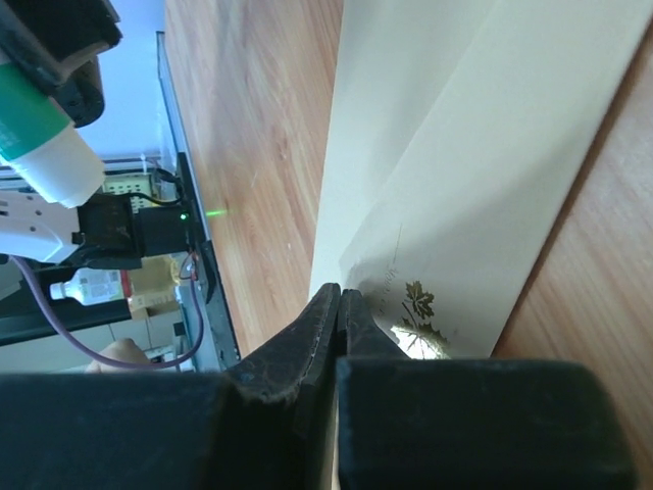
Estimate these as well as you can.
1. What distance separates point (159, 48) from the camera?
688 mm
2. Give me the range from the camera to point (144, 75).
734 mm
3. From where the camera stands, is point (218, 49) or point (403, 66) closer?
point (403, 66)
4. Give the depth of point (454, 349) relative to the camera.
121 mm
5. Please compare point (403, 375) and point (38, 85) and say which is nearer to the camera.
point (403, 375)
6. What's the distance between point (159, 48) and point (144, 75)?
67 mm
